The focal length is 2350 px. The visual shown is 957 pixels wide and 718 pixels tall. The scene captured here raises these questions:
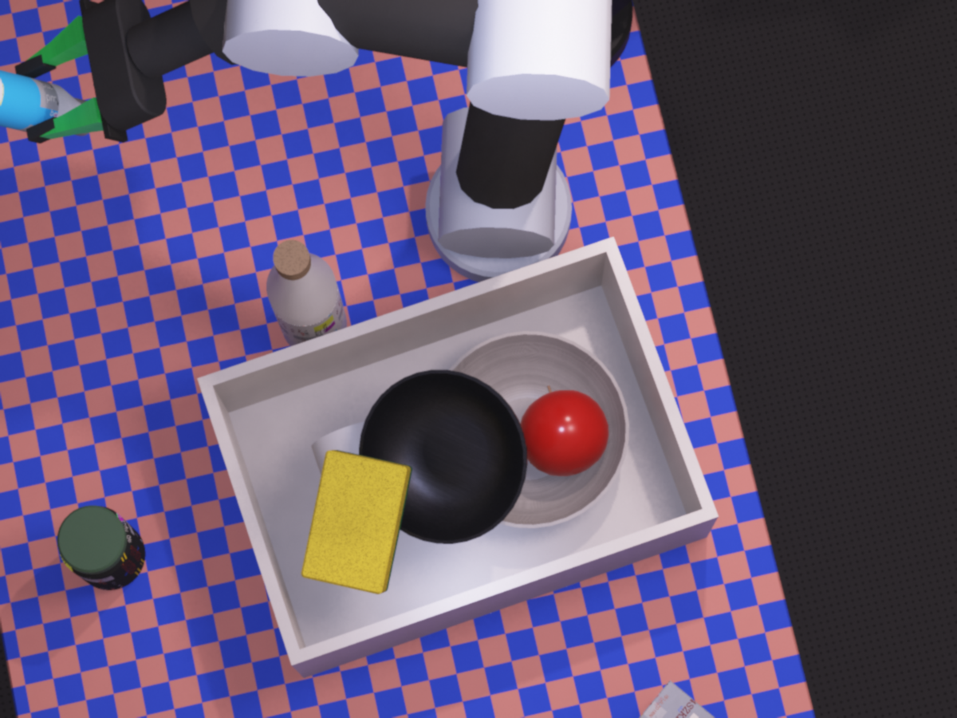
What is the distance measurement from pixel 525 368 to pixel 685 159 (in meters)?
0.81

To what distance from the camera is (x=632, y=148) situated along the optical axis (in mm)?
2186

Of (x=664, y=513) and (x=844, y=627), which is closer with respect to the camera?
(x=664, y=513)

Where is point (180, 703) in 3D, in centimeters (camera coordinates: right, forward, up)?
(-26.3, 207.9, -30.4)

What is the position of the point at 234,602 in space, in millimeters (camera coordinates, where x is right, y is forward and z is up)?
(-217, 2098, -217)

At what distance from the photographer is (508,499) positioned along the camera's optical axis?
2.00 metres

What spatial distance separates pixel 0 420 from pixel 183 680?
29.2 centimetres

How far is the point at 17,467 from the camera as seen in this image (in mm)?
2128

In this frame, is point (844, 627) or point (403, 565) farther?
point (844, 627)

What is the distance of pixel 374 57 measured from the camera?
221.0 centimetres

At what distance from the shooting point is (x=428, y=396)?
2023mm

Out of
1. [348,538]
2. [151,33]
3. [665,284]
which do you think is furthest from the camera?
[665,284]

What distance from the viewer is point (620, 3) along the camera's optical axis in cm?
208.3

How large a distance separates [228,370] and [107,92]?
0.30 metres

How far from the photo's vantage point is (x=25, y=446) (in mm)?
2132

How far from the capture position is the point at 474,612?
80.61 inches

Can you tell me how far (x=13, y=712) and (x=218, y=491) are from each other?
741mm
